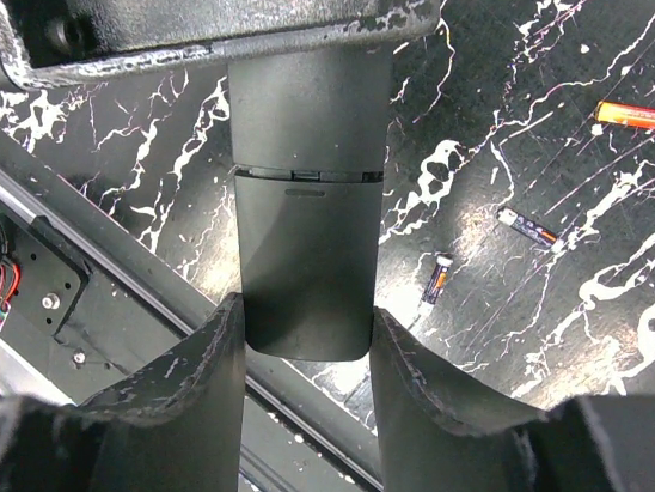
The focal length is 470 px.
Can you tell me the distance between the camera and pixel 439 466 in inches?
2.31

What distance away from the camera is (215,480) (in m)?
0.075

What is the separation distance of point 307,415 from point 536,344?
179 mm

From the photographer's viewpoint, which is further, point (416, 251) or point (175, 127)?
point (175, 127)

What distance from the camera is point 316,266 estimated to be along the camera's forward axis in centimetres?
12.5

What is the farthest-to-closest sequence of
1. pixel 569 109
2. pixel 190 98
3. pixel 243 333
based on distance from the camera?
pixel 190 98
pixel 569 109
pixel 243 333

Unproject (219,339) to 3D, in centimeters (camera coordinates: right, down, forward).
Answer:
(-2.6, 2.2, 11.0)

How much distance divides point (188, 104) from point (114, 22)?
0.270 meters

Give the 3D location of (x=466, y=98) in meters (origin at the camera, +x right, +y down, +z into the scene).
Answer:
(0.090, -0.094, 0.304)

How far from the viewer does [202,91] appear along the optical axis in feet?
1.135

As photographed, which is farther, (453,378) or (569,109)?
(569,109)

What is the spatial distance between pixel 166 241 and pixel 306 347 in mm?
266

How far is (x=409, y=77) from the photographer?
0.311m

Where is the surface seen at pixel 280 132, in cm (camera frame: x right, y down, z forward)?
(-1.1, -2.7, 11.1)

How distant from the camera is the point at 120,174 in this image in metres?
0.372

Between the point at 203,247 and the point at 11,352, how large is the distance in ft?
0.742

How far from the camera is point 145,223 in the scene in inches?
14.68

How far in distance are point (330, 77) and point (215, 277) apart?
0.281 metres

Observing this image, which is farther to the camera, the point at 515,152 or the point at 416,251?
the point at 416,251

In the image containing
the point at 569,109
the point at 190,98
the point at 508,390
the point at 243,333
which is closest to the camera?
the point at 243,333

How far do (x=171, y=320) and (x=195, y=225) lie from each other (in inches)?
3.33

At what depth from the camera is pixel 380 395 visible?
114 mm

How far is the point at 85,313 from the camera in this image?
395 millimetres
